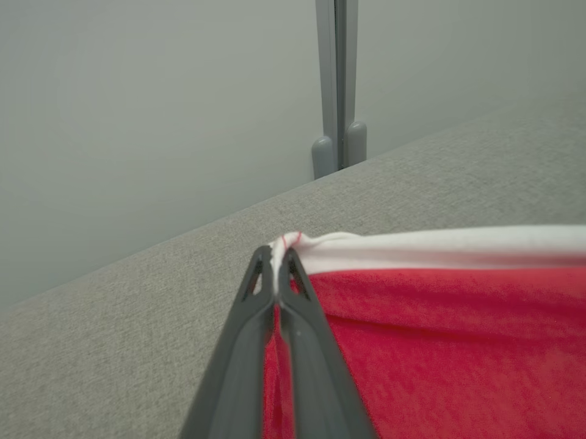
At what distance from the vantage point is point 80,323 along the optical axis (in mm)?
159

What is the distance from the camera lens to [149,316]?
15.5cm

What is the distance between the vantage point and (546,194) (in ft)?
0.595

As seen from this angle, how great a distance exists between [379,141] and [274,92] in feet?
0.771

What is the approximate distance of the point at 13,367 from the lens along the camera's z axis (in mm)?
143

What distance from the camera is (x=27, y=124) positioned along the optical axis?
0.314m

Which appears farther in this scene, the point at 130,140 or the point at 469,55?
the point at 469,55

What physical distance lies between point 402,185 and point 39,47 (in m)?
0.370

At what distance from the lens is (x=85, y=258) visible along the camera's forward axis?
1.404ft

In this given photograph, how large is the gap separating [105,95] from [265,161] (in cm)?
23.1

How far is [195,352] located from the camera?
5.30 inches

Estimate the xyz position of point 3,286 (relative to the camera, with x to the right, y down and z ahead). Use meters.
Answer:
(-0.412, 0.095, 0.392)

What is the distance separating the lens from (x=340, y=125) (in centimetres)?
51.7

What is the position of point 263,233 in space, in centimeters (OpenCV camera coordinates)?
(-2.0, 0.9, 19.9)

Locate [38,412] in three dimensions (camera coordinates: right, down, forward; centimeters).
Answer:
(-11.6, 8.8, 12.2)

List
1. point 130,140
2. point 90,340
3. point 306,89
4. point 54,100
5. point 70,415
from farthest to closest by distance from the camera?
point 306,89
point 130,140
point 54,100
point 90,340
point 70,415

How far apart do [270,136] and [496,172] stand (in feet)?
1.068

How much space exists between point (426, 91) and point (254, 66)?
0.326 metres

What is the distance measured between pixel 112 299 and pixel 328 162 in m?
0.415

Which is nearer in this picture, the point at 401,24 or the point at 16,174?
the point at 16,174

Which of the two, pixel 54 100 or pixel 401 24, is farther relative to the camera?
pixel 401 24

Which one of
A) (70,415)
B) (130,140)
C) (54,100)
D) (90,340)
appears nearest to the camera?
(70,415)

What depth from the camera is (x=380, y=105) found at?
0.526 metres
